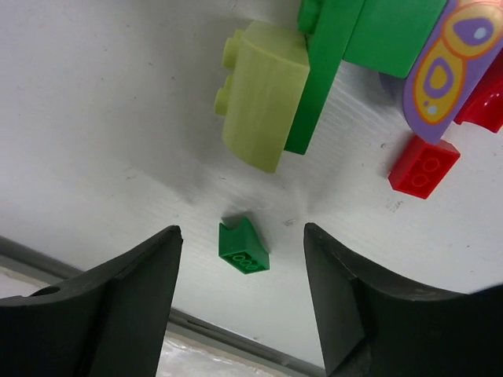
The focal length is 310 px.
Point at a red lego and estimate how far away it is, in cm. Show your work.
Location: (425, 162)
Edge pixels: (406, 192), (439, 141)
Size in pixels = sqrt((439 - 406)^2 + (192 - 141)^2) = 61 px
True size ≈ 2.4 cm
Depth = focal length * true size / size in pixels = 310 * 2.4 / 61 = 12.2 cm
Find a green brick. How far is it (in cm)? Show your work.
Location: (241, 249)
Edge pixels: (218, 251), (260, 243)
Size in pixels = sqrt((260 - 218)^2 + (251 - 243)^2) = 43 px
True size ≈ 2.3 cm
Depth = focal length * true size / size in pixels = 310 * 2.3 / 43 = 16.6 cm
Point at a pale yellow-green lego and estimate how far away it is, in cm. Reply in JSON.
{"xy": [257, 100], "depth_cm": 8.1}
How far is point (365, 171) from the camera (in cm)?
14.1
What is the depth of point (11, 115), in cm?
14.3
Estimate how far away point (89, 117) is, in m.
0.14
